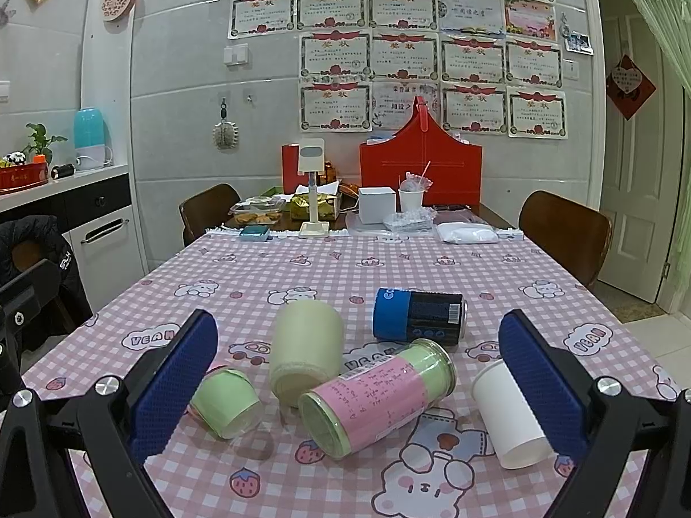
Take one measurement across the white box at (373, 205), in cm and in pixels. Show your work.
Real size ~ 10.4 cm
Endpoints: (358, 205), (395, 205)
Apparent size = 395 - 358 = 37 px
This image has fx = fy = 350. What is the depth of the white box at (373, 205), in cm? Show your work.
Distance from the camera = focal length * real size / apparent size = 350 * 10.4 / 37 = 98.4 cm
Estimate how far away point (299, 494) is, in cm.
21.4
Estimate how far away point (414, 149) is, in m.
1.143
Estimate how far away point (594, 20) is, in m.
1.148
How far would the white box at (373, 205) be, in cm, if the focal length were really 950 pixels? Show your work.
Distance from the camera = focal length * real size / apparent size = 950 * 10.4 / 37 = 267.0 cm
